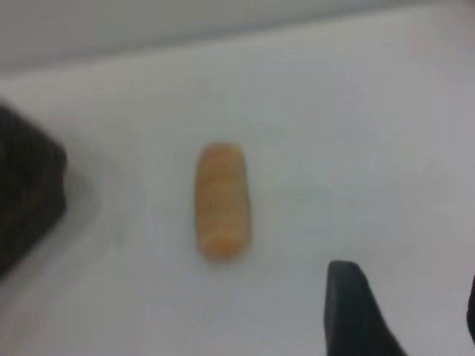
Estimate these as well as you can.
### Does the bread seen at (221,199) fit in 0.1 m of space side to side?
Yes.

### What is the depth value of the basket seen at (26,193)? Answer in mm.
About 512 mm.

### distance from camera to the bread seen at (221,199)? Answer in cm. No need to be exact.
50 cm, roughly.

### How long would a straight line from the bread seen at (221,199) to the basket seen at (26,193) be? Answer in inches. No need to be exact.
I get 9 in.

